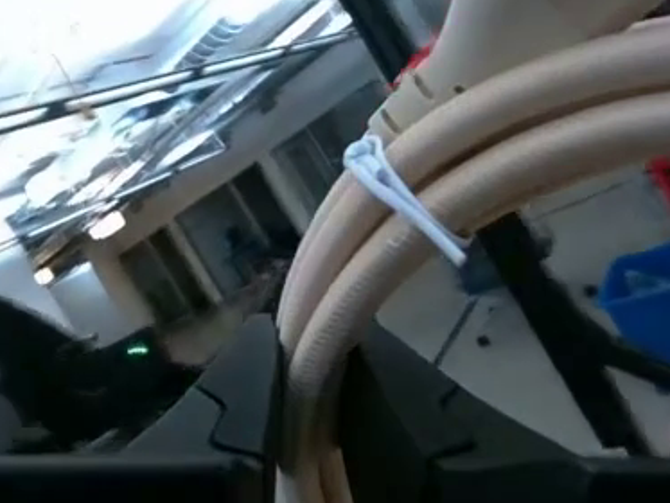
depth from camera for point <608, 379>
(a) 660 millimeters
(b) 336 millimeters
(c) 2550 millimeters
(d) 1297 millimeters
a
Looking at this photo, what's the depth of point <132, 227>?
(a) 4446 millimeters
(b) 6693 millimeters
a
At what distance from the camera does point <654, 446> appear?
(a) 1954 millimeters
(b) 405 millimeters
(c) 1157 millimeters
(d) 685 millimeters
d
